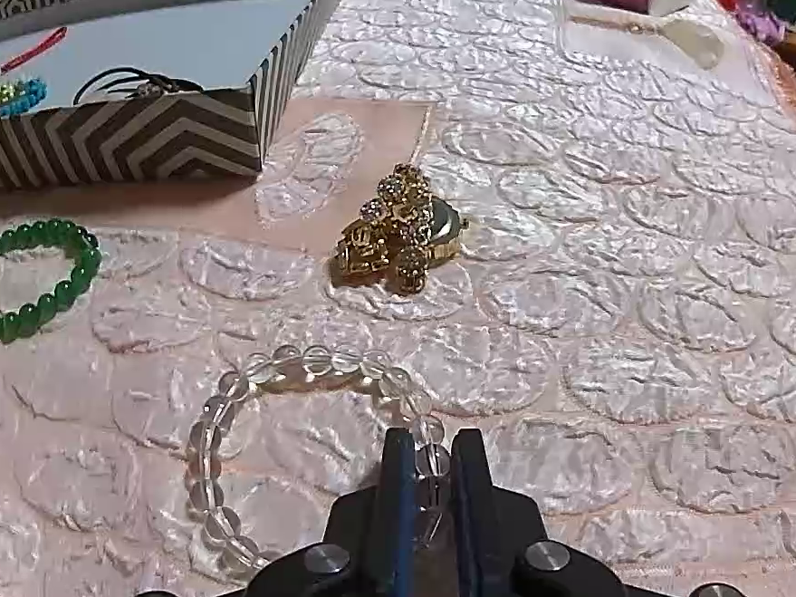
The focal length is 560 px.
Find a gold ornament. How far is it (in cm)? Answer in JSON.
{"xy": [401, 232], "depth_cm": 16.5}
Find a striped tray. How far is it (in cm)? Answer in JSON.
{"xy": [52, 159], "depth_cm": 18.2}
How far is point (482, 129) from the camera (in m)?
0.221
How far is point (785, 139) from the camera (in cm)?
23.6
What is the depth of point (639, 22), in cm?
31.9
